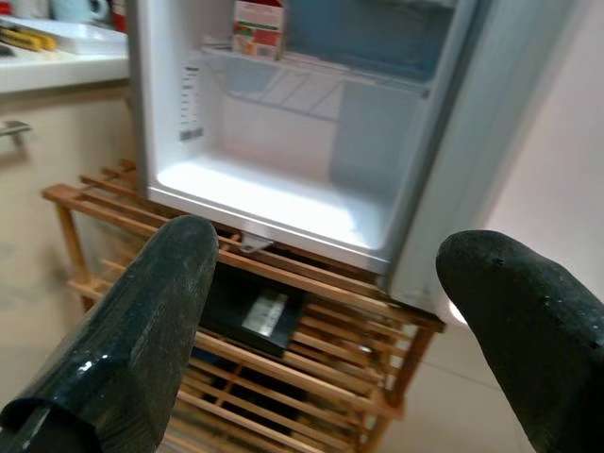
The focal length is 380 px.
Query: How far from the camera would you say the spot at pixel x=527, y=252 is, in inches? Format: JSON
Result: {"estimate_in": 3.1}
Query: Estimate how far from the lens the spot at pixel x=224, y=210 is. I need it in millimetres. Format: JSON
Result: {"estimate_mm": 536}
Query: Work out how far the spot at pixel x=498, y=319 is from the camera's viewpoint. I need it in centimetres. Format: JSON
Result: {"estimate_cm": 8.0}
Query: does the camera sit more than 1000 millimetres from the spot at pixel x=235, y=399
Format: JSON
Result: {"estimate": false}
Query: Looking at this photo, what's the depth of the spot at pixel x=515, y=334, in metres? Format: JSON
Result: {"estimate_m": 0.075}
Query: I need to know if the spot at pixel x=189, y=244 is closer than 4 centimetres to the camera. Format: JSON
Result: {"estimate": false}
